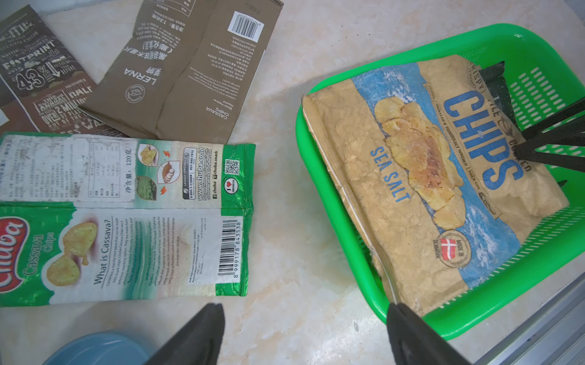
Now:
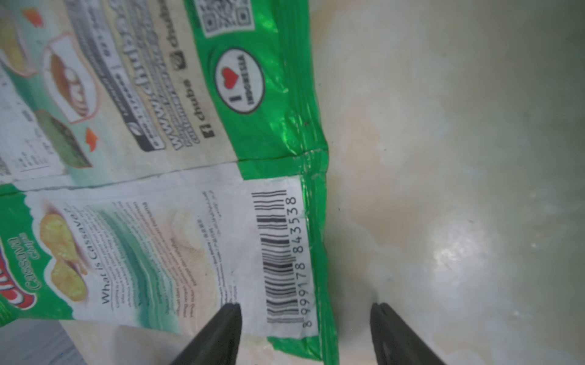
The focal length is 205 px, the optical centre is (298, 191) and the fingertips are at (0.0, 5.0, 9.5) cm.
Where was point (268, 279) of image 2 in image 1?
[222, 255]
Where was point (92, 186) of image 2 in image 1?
[147, 208]
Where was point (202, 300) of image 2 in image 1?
[179, 274]
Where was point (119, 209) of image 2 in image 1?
[155, 220]
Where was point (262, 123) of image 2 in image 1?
[234, 197]
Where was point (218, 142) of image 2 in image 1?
[217, 200]
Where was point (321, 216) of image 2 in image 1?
[248, 230]
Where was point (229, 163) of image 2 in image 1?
[217, 208]
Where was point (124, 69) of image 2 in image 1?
[194, 174]
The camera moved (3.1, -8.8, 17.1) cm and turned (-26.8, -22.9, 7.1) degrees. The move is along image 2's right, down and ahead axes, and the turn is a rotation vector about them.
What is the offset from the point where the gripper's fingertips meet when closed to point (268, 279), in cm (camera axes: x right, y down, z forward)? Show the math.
Match in image 1: (222, 255)
Lens distortion: small
Without the rotation = (222, 255) rotated by (26.8, 22.9, -7.1) degrees = (311, 158)
Shift in y = 158 - 279 = -121 px
Pixels from centre = 158 - 191 = -33 px
Depth = (focal length · move down - pixels from centre · move ahead) / shift = (205 · (-8.8) - (-33) · 17.1) / (-121) = (-1804 - (-564.3)) / (-121) = -1239.7 / (-121) = 10.2 cm
Right of the camera ≈ -1.5 cm
Down from the camera ≈ 4.1 cm
From the fingertips = (right, down, depth) - fingertips = (-1.5, 4.1, 10.2) - (0.0, 5.0, 9.5) = (-1.5, -0.9, 0.7) cm
Would closing now pinch that exact spot? maybe
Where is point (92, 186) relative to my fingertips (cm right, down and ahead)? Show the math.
Match in image 1: (147, 208)
Lens distortion: small
Without the rotation = (147, 208) rotated by (26.8, 22.9, -7.1) degrees = (242, 125)
Shift in x = 242 - 92 = 150 px
Pixels from centre = 242 - 298 = -56 px
Depth = (focal length · move right - pixels from centre · move ahead) / shift = (205 · 3.1 - (-56) · 17.1) / 150 = (635.5 - (-957.6)) / 150 = 1593.1 / 150 = 10.6 cm
Right of the camera = (x - centre x) · depth / focal length = (92 - 298) · 10.6 / 205 = -10.7 cm
Down from the camera = (y - centre y) · depth / focal length = (186 - 191) · 10.6 / 205 = -0.3 cm
From the fingertips = (right, down, depth) - fingertips = (-10.7, -0.3, 10.6) - (0.0, 5.0, 9.5) = (-10.7, -5.3, 1.1) cm
Would closing now pinch that exact spot? no
